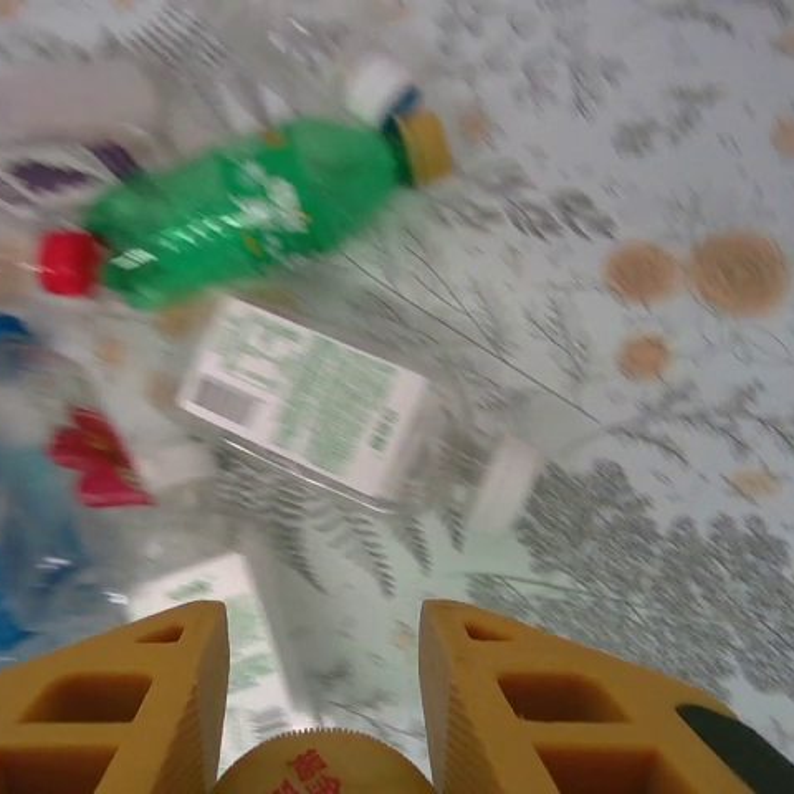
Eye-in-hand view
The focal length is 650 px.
In a horizontally flipped copy of this photo, which side of the green bottle seen at (295, 189) would the white bottle cap seen at (515, 463) be on: left or right?
Left
If a tool sweeps the green bottle seen at (295, 189) rightward in the camera image, does the green bottle seen at (295, 189) get closer to the white bottle cap seen at (515, 463)?
Yes
If the robot must leave behind whichever item appears nearer the bottom of the photo, which of the white bottle cap seen at (515, 463) or the green bottle seen at (295, 189) does it take?
The green bottle
